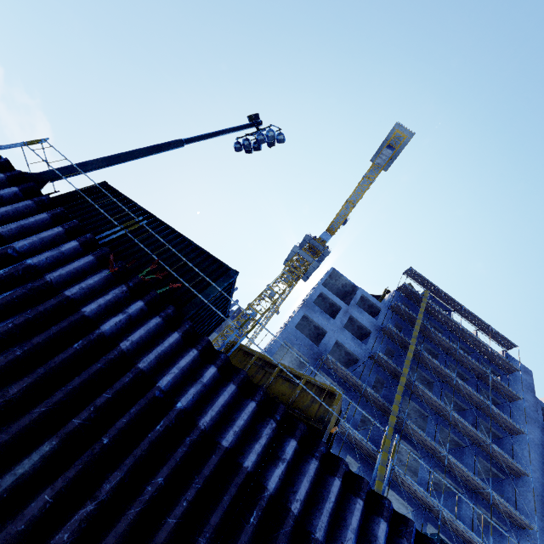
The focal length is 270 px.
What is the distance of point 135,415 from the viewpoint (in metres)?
4.41

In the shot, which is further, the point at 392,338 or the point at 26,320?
the point at 392,338

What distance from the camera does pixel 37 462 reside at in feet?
12.2

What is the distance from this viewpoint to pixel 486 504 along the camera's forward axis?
22.2 metres

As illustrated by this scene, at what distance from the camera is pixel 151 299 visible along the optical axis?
5691mm

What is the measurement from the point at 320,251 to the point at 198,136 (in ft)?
137

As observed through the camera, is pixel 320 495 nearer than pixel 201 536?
No

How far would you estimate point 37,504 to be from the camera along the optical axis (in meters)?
3.48

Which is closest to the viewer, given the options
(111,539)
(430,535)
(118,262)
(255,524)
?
(111,539)

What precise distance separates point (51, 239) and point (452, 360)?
3712cm

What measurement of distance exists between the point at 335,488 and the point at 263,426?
63.6 inches

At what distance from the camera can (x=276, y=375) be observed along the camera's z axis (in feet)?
24.6

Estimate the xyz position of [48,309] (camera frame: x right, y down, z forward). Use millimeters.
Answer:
(-4030, 681, 4895)

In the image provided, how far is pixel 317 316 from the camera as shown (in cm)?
2769

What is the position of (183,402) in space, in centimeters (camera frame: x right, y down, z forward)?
(-155, 228, 475)

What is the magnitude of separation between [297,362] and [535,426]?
27.2m

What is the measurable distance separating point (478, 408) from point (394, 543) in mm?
30966

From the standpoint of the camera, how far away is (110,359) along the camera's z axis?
475 centimetres

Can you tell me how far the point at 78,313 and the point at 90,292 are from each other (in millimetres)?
535

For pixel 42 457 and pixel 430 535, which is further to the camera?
pixel 430 535

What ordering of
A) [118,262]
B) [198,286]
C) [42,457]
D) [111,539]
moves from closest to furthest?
[111,539]
[42,457]
[118,262]
[198,286]

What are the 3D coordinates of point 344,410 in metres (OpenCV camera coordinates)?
(6.05, 11.58, 22.66)

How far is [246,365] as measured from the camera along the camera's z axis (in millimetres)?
7805
